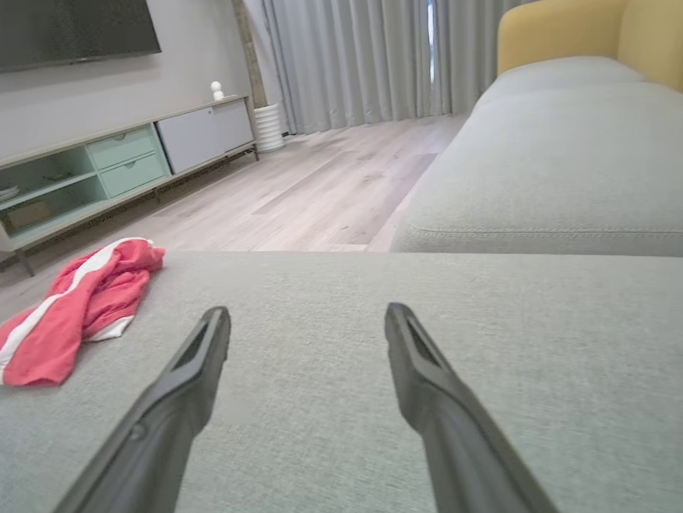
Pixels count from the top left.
Q1. distance camera the garment at <59, 318>
[feet] Tell me briefly.
A1. I'd say 1.0 feet.

Q2. distance camera pixel <230, 5>
[feet] Tell me briefly.
A2. I'd say 10.6 feet.

Q3. distance camera pixel <589, 398>
[feet] Tell me briefly.
A3. I'd say 0.7 feet.

